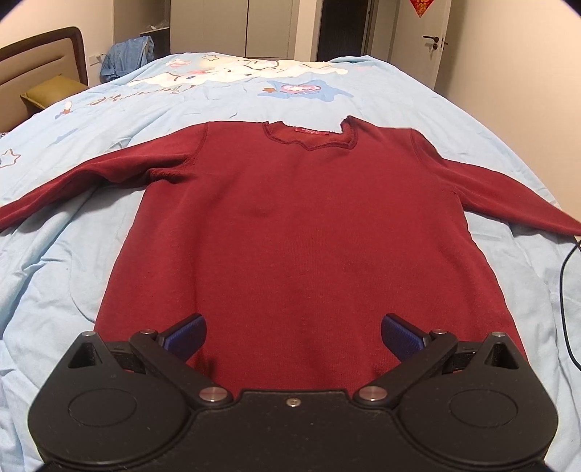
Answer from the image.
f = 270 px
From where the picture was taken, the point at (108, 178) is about 27 cm away.
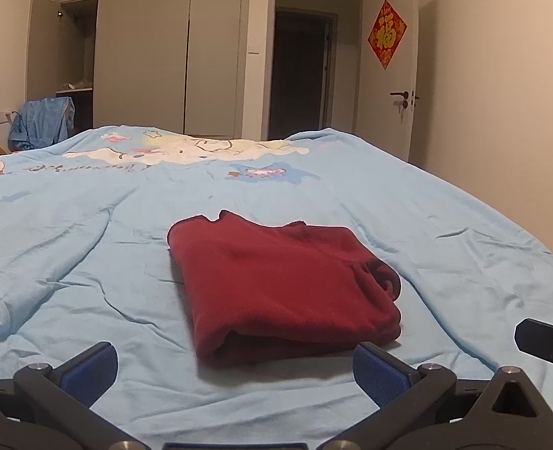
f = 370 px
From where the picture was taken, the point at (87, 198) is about 65 cm away.
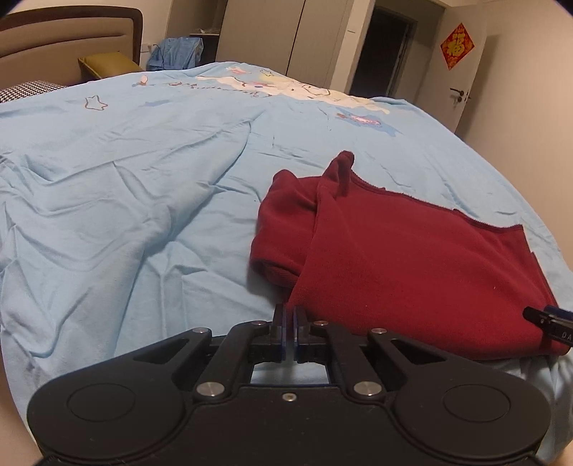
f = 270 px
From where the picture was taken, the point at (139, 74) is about 76 cm away.
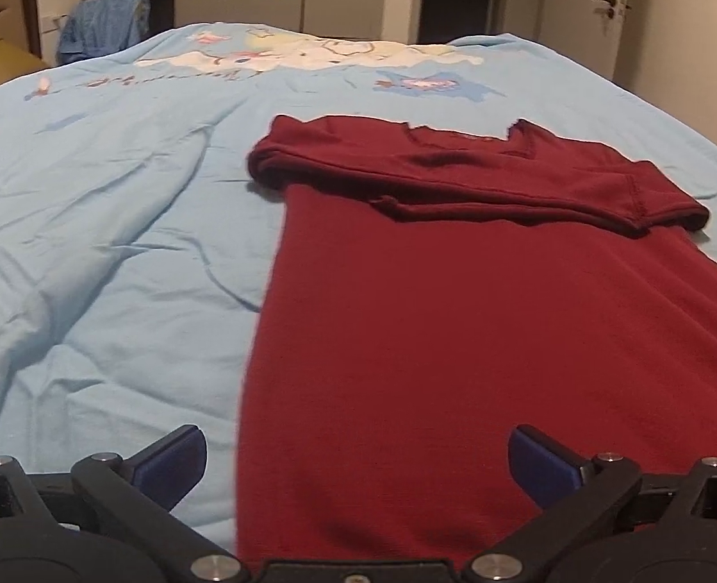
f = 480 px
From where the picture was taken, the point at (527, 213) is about 38 cm away.
